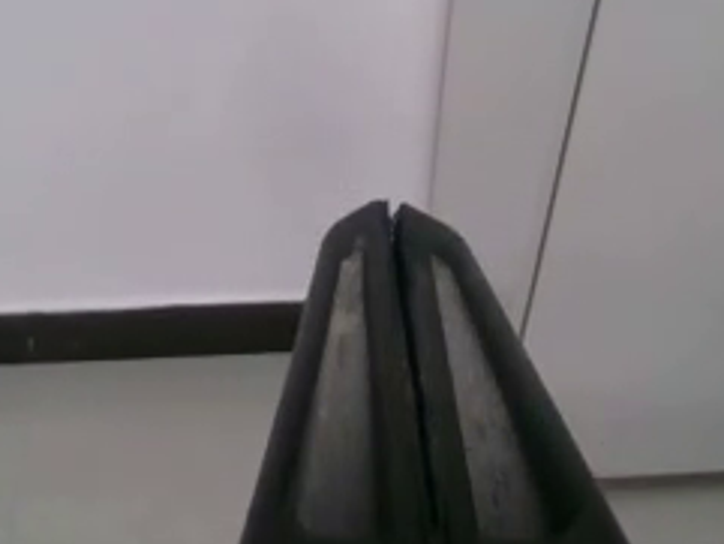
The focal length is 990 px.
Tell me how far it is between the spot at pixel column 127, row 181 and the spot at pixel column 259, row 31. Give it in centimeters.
around 19.8 centimeters
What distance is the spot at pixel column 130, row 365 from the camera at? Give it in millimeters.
around 1053 millimeters
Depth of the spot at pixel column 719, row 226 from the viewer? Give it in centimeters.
around 65.1 centimeters
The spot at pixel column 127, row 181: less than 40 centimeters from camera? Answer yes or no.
no
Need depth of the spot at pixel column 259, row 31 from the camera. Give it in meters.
around 0.833 meters
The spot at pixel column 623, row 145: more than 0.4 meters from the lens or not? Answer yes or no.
yes
